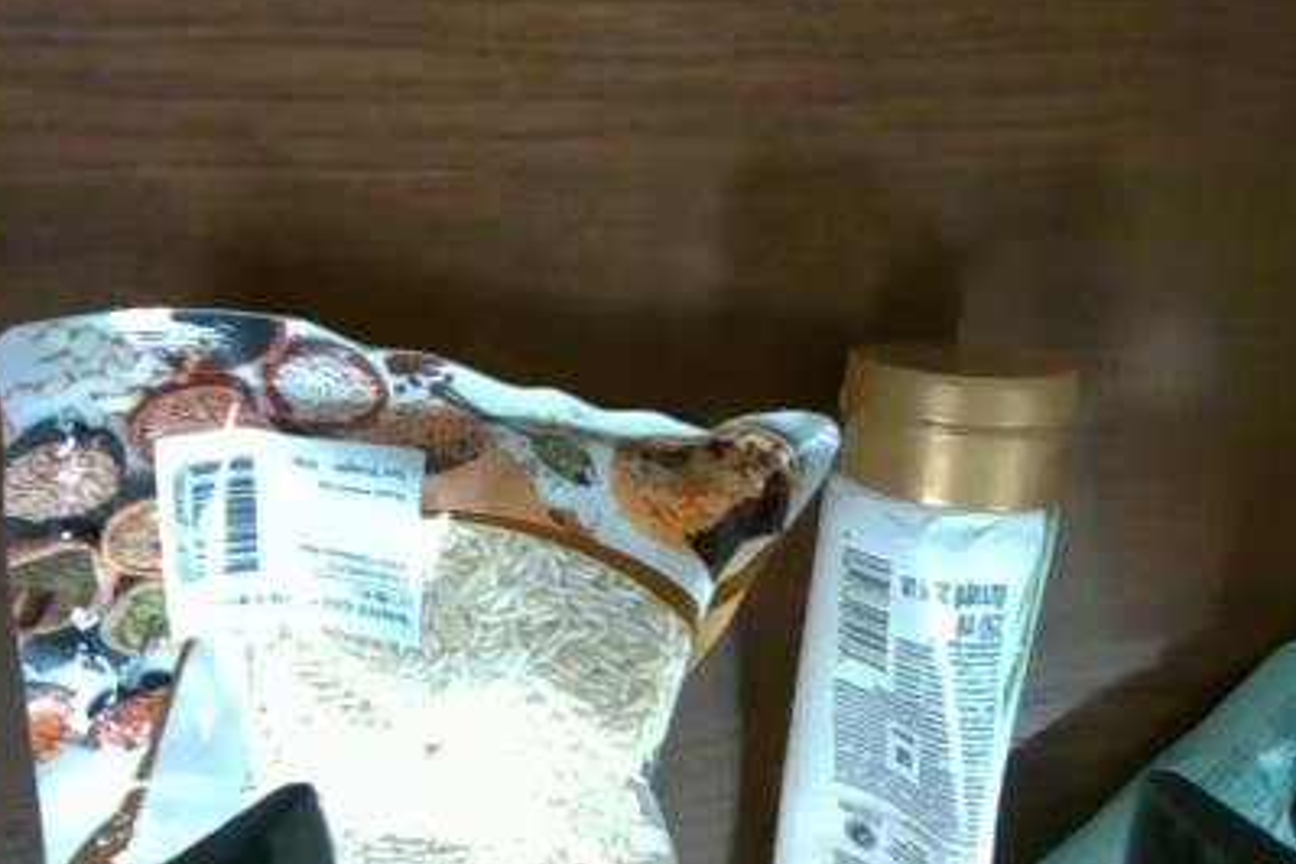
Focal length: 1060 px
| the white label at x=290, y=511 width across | 4.8 centimetres |
